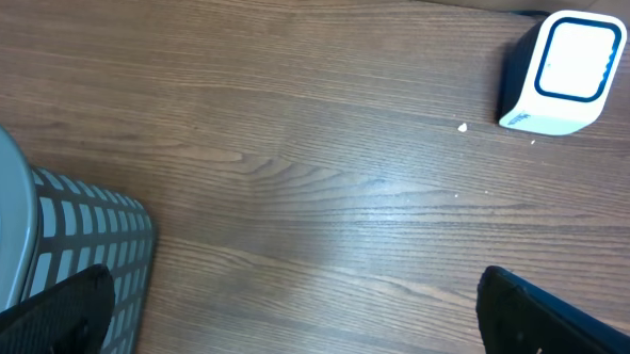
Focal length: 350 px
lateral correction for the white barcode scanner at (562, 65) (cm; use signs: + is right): 30.1
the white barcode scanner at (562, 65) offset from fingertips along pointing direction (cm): 31.8
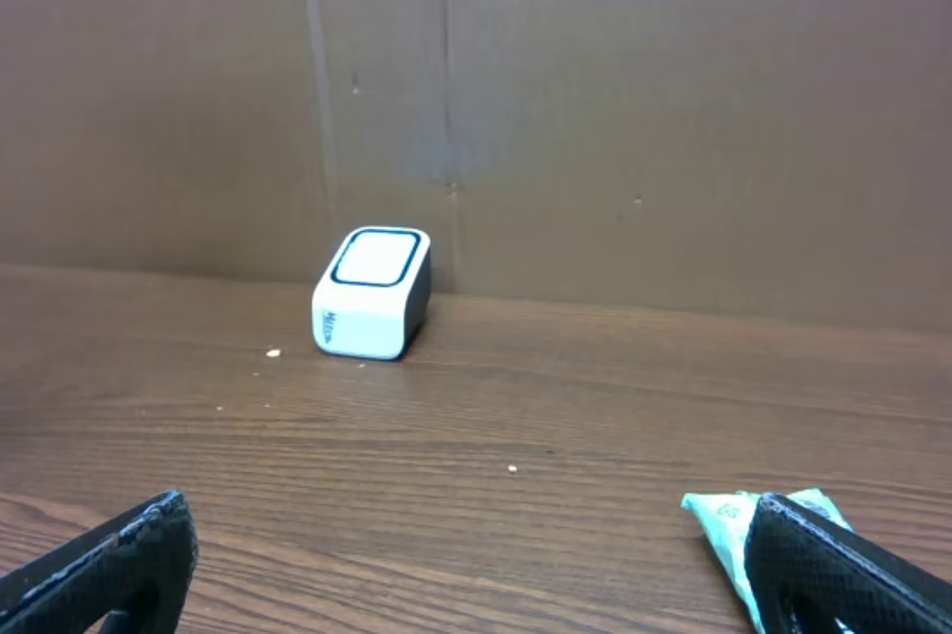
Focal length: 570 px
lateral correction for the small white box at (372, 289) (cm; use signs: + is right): -8.8
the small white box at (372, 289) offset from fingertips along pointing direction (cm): 40.5
